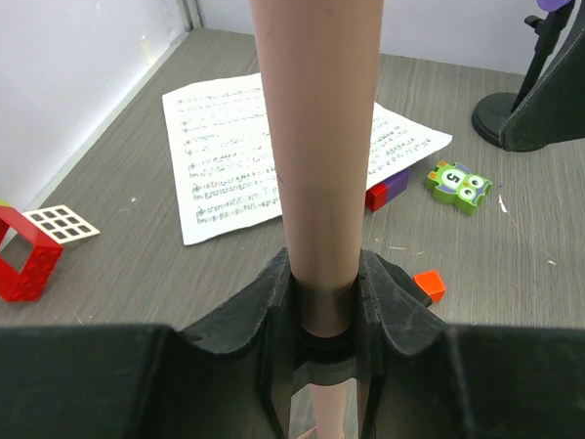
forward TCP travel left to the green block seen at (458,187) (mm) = 262
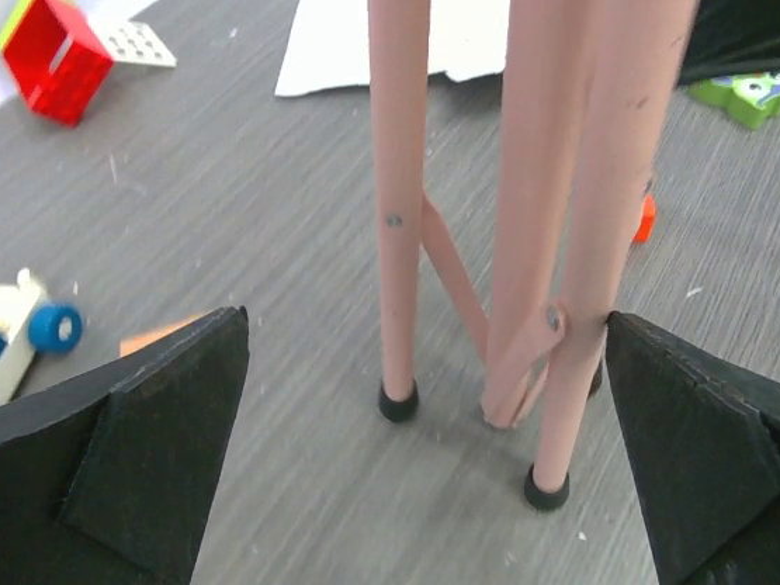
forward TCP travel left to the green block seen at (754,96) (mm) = 245
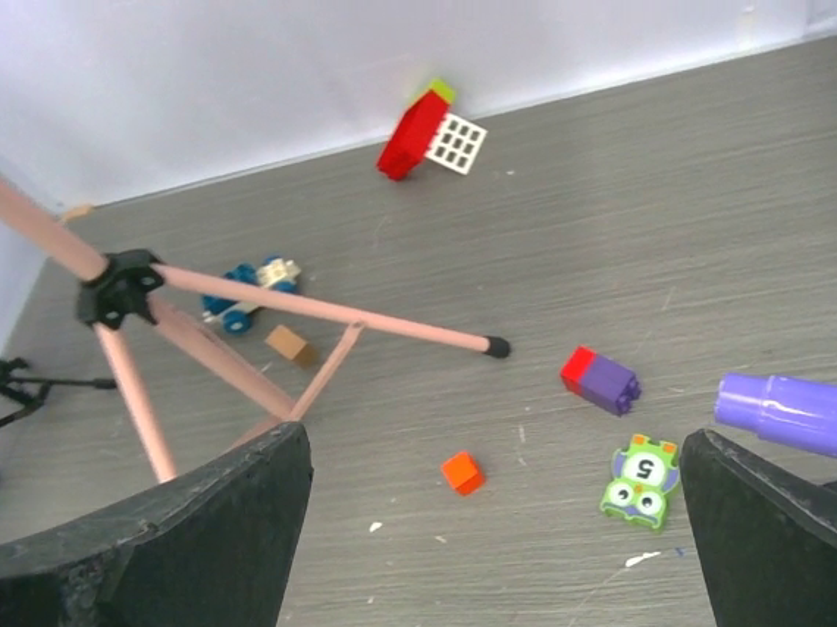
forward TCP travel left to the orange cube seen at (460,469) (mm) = 195
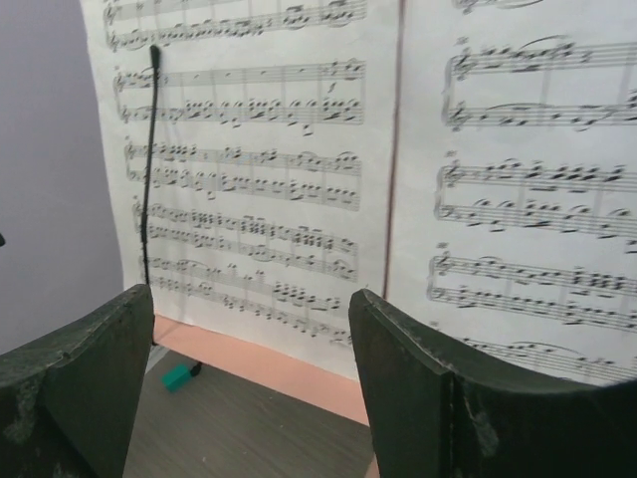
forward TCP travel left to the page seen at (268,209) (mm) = 96
